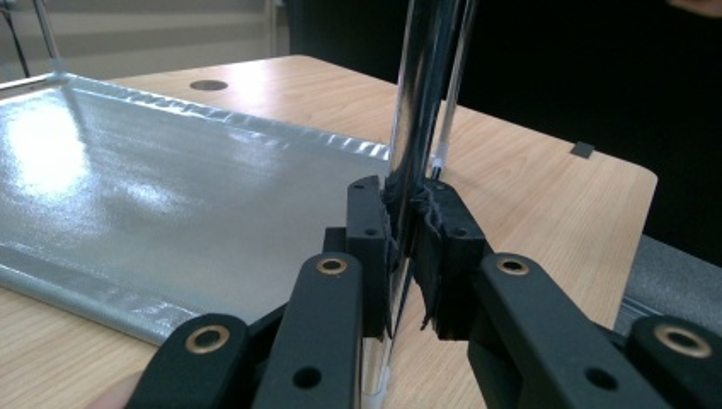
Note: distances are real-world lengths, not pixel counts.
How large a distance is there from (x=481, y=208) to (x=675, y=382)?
0.27 metres

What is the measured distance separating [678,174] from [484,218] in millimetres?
905

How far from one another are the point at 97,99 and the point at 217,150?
19.8cm

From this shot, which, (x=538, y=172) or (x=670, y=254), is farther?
(x=670, y=254)

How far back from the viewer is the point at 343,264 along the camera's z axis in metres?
0.07

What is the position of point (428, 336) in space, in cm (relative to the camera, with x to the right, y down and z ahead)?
(3.6, 7.1, 19.9)

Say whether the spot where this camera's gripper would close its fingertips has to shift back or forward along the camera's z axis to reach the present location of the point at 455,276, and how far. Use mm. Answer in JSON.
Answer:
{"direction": "back", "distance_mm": 35}

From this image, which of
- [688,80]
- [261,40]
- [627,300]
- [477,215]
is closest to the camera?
[477,215]

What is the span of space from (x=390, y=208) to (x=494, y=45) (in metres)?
1.07

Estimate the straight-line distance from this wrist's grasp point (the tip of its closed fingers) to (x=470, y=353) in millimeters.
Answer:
44

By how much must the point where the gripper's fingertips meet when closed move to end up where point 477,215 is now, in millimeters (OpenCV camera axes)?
(86, 1, 188)

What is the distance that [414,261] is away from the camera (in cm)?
10.2

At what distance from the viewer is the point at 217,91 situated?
1.602ft

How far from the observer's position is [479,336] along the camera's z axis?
3.03 inches

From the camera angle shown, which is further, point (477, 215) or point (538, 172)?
point (538, 172)

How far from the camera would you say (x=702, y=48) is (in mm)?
781

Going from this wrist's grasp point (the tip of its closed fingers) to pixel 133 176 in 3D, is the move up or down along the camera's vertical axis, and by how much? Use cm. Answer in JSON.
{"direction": "up", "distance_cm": 3.0}

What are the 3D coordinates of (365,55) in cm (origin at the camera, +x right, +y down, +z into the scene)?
(1.7, -55.4, 137.0)

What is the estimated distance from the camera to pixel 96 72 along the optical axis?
1.37m

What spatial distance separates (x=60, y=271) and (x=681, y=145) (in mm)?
1154

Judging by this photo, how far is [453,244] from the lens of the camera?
0.08m

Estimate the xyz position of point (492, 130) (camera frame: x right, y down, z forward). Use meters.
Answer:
(0.170, -0.096, 0.476)

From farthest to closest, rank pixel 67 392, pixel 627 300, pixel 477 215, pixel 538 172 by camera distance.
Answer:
1. pixel 627 300
2. pixel 538 172
3. pixel 477 215
4. pixel 67 392

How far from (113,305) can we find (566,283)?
10.69 inches

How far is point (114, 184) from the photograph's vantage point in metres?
0.28

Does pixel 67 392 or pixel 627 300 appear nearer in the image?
pixel 67 392

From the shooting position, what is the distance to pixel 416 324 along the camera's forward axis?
0.20 metres
